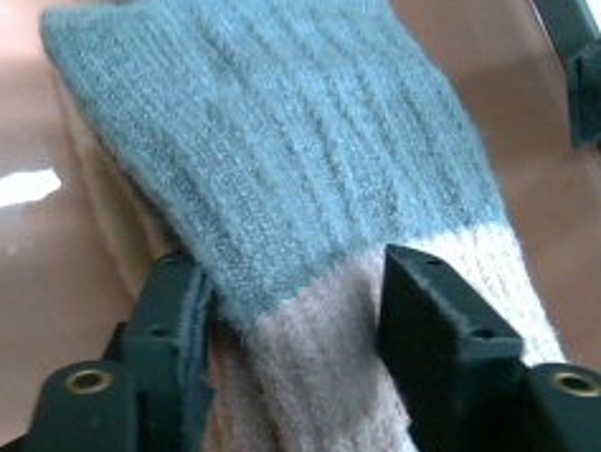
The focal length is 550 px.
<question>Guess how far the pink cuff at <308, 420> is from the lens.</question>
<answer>8.6 centimetres</answer>
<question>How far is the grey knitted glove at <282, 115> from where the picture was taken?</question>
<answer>10.7 centimetres</answer>
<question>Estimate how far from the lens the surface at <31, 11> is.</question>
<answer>17.9 centimetres</answer>
